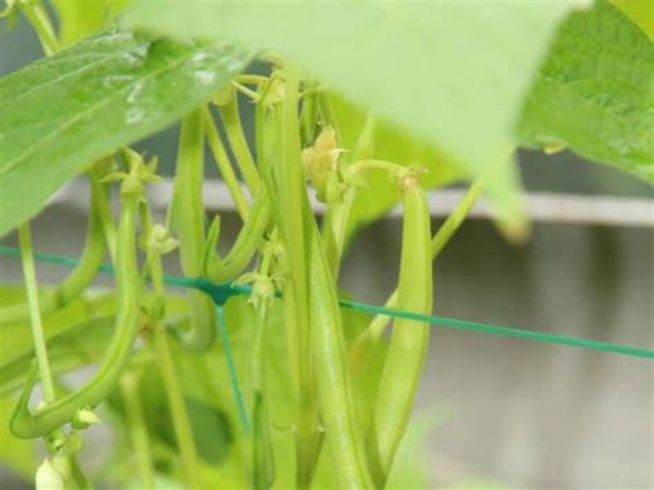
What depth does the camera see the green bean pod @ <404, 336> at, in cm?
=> 58.1
